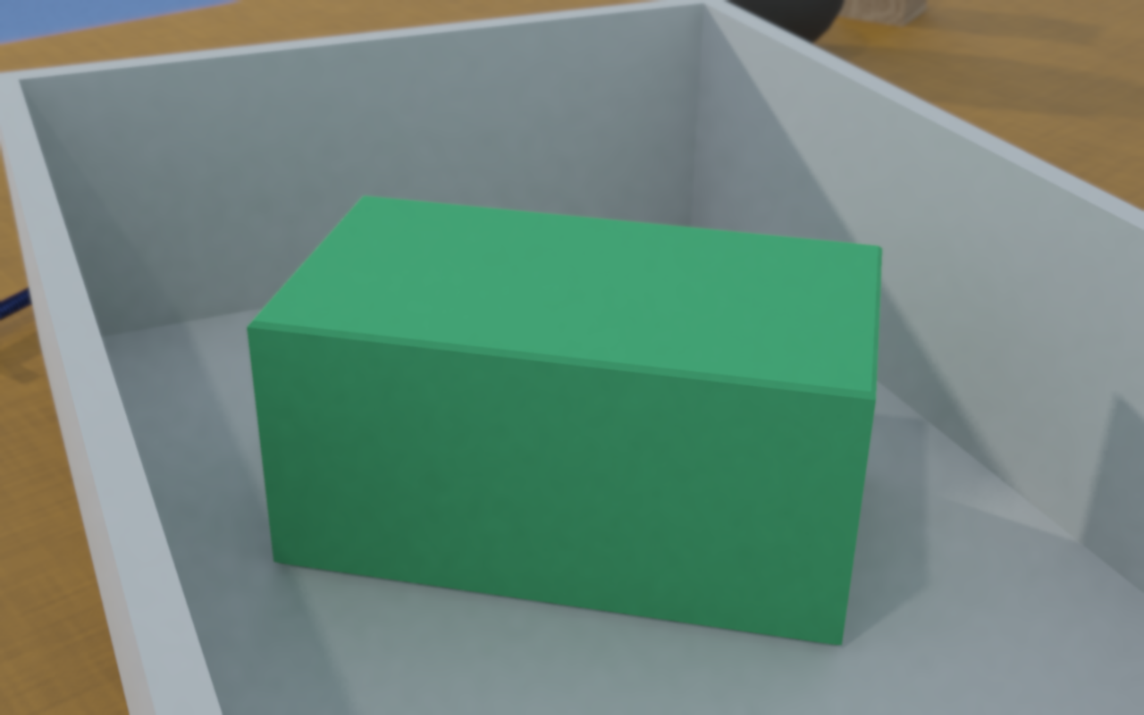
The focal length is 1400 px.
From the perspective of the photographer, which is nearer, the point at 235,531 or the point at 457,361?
the point at 457,361

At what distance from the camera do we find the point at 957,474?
12.63 inches

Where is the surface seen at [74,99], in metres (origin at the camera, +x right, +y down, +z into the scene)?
(-0.122, -0.063, 0.342)

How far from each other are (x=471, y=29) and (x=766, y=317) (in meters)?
0.15

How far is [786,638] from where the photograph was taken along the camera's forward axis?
0.887 ft

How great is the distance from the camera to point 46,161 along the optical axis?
346mm

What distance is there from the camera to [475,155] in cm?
39.4

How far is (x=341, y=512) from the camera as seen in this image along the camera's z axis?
0.28 meters

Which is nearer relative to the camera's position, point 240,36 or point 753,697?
point 753,697

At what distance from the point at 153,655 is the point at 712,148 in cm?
28.7

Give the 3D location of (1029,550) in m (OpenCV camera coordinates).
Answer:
(0.097, 0.041, 0.296)

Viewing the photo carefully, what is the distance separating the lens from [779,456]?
0.25m

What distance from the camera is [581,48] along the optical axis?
0.39 meters

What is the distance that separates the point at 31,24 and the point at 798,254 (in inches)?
120.46

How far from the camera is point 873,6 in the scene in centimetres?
65.5

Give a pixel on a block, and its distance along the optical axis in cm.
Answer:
(575, 412), 25.5 cm

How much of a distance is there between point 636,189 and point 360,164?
0.287 feet

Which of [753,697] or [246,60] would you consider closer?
[753,697]
